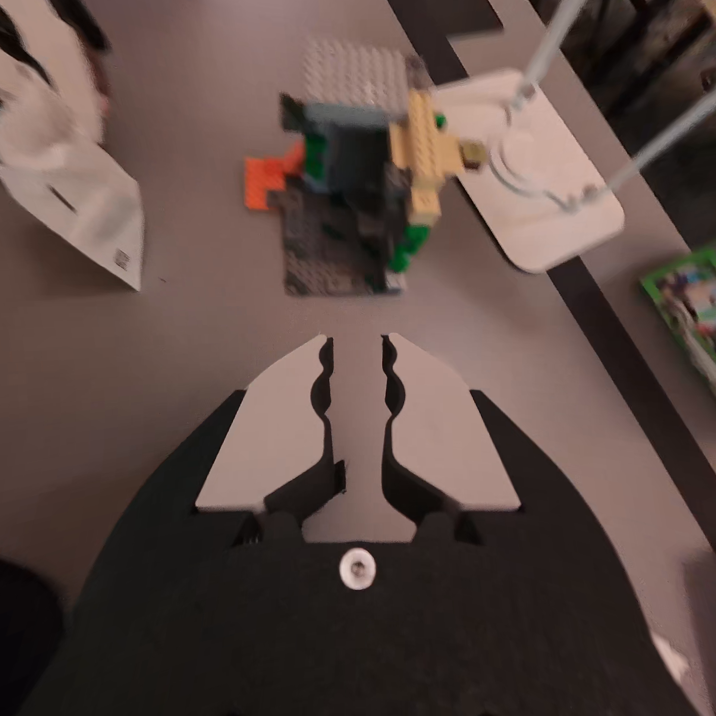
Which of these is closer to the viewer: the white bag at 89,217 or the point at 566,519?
point at 566,519

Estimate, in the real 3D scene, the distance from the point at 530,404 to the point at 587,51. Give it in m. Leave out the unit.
2.30

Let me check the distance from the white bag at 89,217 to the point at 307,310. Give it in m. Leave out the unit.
0.14

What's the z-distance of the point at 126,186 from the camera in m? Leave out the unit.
0.20

